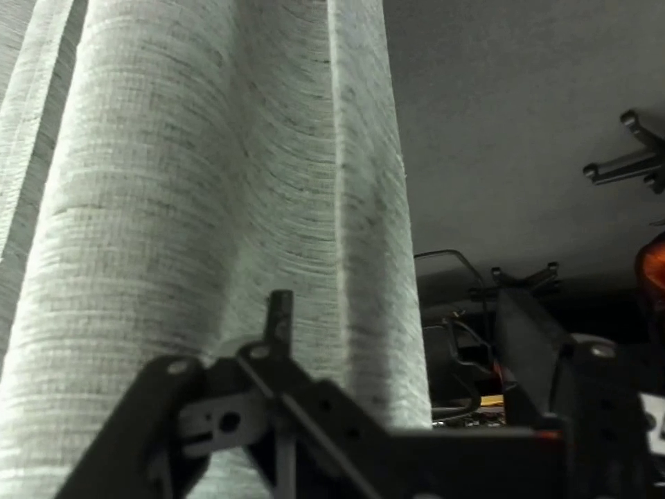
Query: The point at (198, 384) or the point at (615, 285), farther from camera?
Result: point at (615, 285)
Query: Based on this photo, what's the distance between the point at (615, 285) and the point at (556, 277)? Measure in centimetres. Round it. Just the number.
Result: 63
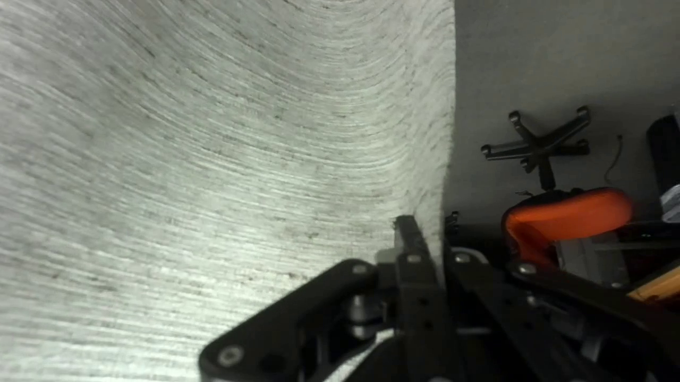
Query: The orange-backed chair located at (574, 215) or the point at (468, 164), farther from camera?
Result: point at (468, 164)
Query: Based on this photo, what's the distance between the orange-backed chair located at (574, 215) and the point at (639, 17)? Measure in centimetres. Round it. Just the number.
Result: 99
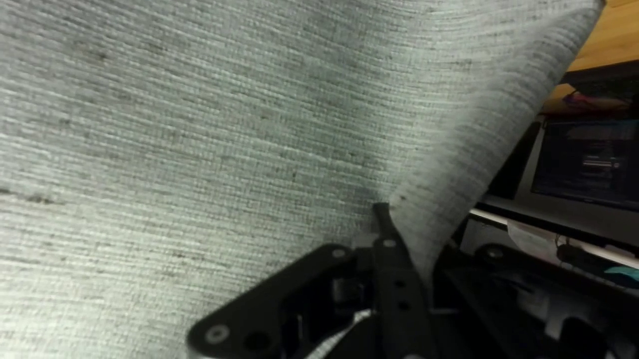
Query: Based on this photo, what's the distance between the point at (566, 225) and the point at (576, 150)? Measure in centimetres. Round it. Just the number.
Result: 29
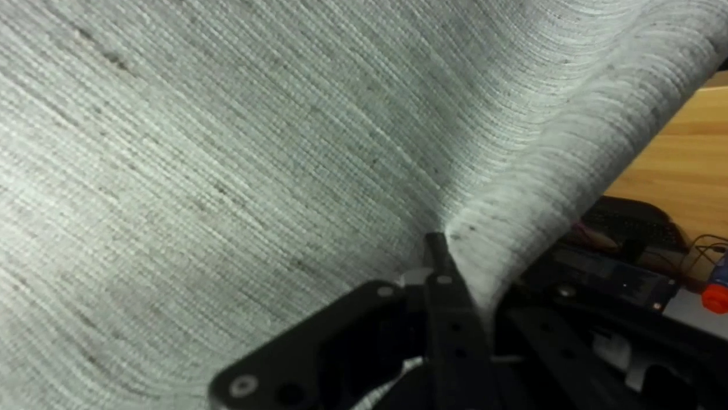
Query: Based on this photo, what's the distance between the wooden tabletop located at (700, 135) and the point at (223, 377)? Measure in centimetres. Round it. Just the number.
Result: 126
